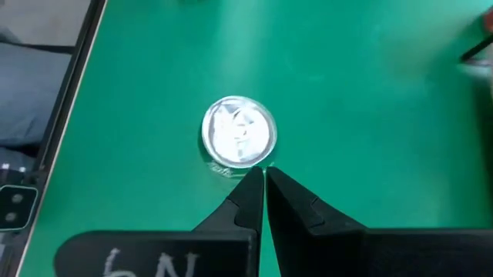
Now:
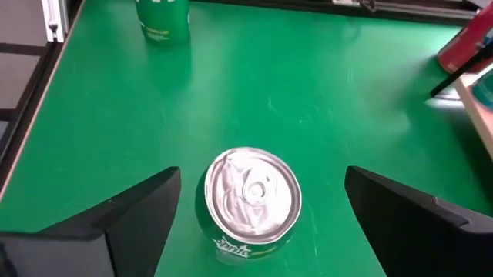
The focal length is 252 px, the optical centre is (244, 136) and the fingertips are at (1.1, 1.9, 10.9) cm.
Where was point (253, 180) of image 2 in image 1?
[238, 122]
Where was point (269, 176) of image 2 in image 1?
[253, 120]
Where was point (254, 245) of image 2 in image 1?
[235, 168]
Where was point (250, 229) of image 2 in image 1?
[232, 156]
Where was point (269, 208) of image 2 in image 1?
[248, 143]
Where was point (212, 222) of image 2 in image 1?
[204, 149]
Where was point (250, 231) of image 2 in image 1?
[232, 157]
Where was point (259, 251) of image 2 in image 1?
[238, 174]
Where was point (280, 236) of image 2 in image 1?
[253, 164]
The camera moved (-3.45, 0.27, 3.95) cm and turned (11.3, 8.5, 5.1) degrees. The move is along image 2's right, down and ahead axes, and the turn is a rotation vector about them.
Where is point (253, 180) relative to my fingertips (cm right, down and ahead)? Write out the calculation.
Match in image 1: (238, 122)
Lens distortion: small
Corrected for the turn = (238, 122) rotated by (-11.3, -8.5, -5.1) degrees = (201, 174)
Disparity in x = 201 − 253 = -52 px
Pixels from centre = 201 − 244 = -43 px
Depth = (focal length × move right − pixels from centre × move ahead) / disparity = (252 × (-3.45) − (-43) × 3.95) / (-52) = (-869.4 − (-169.85)) / (-52) = -699.55 / (-52) = 13.5 cm
Right of the camera = (x − centre x) × depth / focal length = (253 − 244) × 13.5 / 252 = 0.5 cm
Down from the camera = (y − centre y) × depth / focal length = (180 − 136) × 13.5 / 252 = 2.4 cm
Offset = (right, down, depth) − fingertips = (0.5, 2.4, 13.5) − (1.1, 1.9, 10.9) = (-0.6, 0.5, 2.6) cm
If I closed now, would that point be between the fingertips? no
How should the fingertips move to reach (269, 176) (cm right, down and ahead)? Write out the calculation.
Match in image 1: (253, 120)
Lens distortion: small
Corrected for the turn = (253, 120) rotated by (-11.3, -8.5, -5.1) degrees = (216, 171)
Disparity in x = 216 − 269 = -53 px
Pixels from centre = 216 − 244 = -28 px
Depth = (focal length × move right − pixels from centre × move ahead) / disparity = (252 × (-3.45) − (-28) × 3.95) / (-53) = (-869.4 − (-110.6)) / (-53) = -758.8 / (-53) = 14.3 cm
Right of the camera = (x − centre x) × depth / focal length = (269 − 244) × 14.3 / 252 = 1.4 cm
Down from the camera = (y − centre y) × depth / focal length = (176 − 136) × 14.3 / 252 = 2.3 cm
Offset = (right, down, depth) − fingertips = (1.4, 2.3, 14.3) − (1.1, 1.9, 10.9) = (0.3, 0.4, 3.4) cm
If I closed now, would that point be between the fingertips? no
